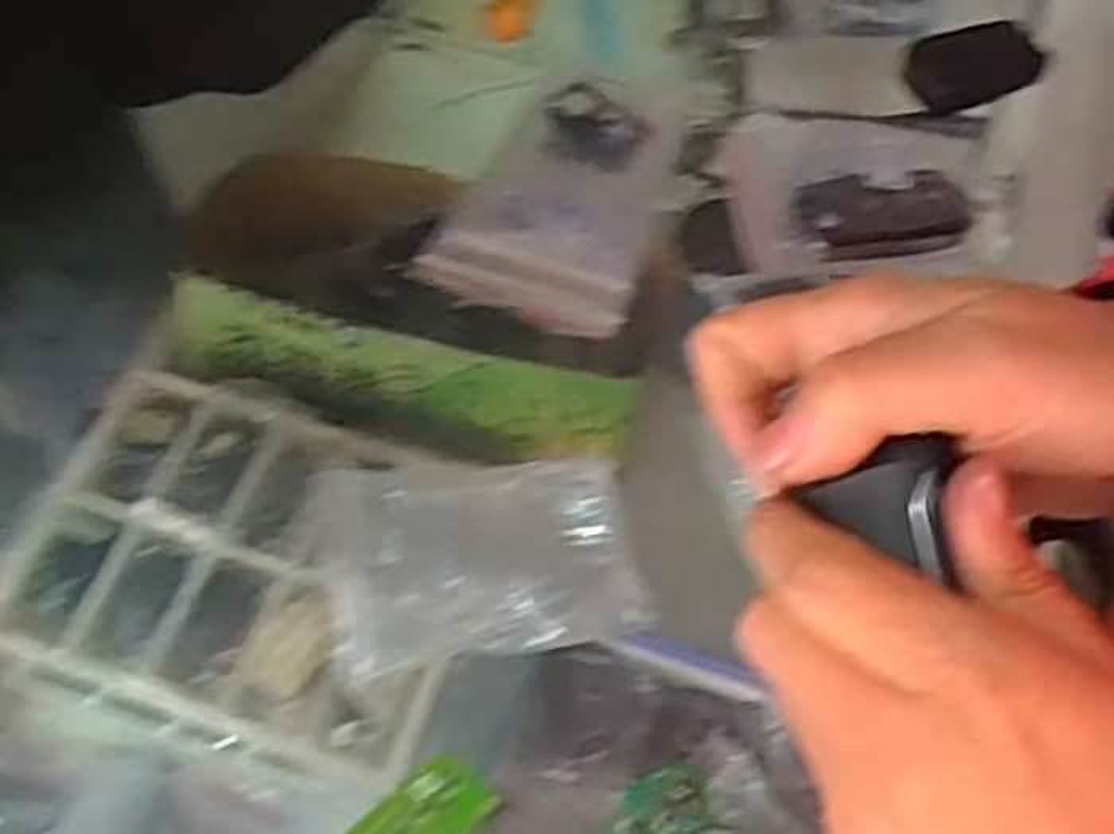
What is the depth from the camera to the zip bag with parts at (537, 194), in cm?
41.7
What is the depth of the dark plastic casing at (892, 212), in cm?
41.1
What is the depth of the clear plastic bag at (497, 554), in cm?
34.0
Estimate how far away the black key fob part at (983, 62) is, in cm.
45.9
